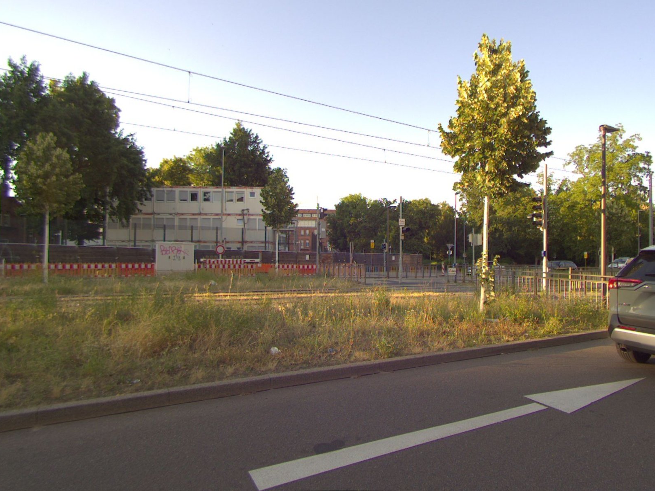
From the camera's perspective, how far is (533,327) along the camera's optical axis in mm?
7137

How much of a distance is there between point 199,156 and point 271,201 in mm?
50707

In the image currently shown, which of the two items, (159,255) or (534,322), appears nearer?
(534,322)

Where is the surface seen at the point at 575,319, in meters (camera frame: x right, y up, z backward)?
(5.10, -1.46, -8.05)

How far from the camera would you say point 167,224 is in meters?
43.6

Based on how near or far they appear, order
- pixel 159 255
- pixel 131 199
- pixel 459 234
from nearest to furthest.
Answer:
pixel 159 255 < pixel 131 199 < pixel 459 234

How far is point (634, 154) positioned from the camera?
193ft

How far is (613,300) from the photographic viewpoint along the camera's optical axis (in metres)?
5.12

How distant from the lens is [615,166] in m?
58.2

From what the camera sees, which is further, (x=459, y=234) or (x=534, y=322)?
(x=459, y=234)

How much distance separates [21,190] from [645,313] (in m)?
20.8

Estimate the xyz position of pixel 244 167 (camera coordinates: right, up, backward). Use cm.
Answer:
(-1062, 952, -5220)

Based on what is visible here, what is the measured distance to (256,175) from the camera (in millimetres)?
54456

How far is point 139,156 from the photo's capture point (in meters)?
37.8

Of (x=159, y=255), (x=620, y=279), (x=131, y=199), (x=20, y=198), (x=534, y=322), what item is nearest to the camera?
(x=620, y=279)

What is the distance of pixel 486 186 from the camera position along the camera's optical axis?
8863 mm

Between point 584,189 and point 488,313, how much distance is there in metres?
70.8

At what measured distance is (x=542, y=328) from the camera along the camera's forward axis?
23.0 ft

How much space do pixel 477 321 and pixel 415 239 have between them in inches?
1717

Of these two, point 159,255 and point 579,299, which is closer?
point 579,299

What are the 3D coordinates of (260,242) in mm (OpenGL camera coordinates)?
(-7068, 333, -43405)

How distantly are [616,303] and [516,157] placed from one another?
4.76 m

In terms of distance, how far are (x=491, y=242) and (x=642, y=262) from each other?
61294 mm
